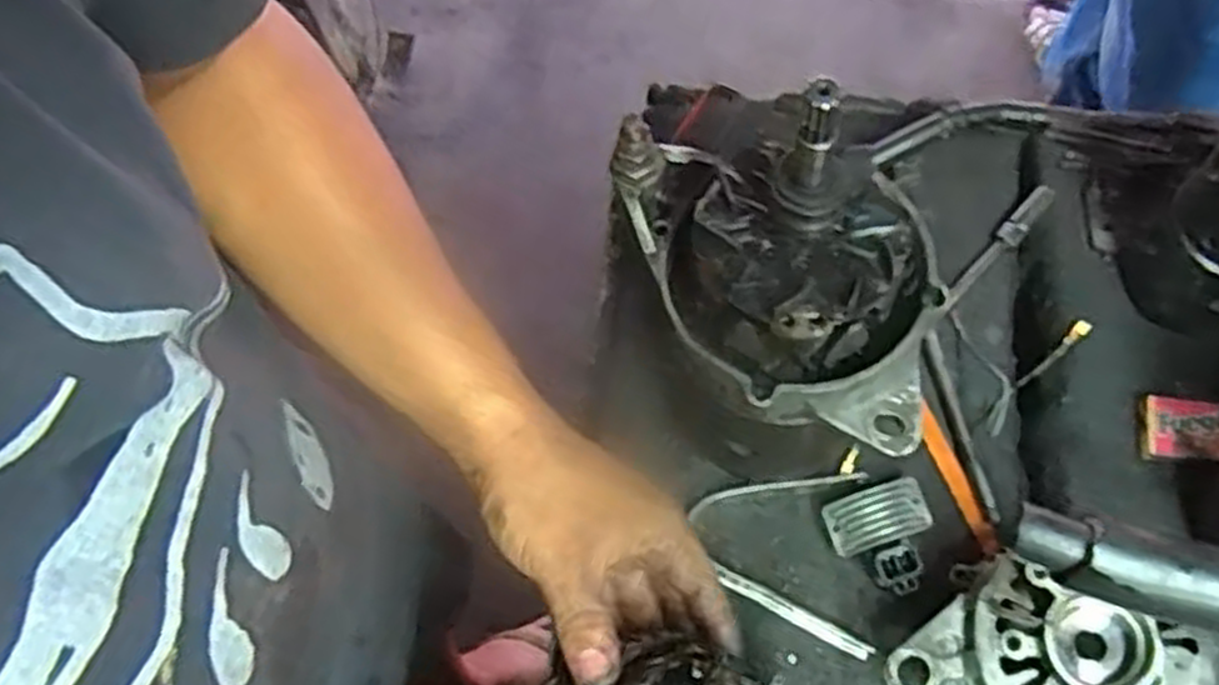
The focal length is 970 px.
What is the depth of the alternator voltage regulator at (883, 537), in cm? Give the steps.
Opposite edges: (901, 477), (901, 597)
Physical span ~ 7.2 cm
Span in the image = 597 - 477 = 120 px
Depth = focal length * physical span / span in the image = 970 * 7.2 / 120 = 58.2 cm
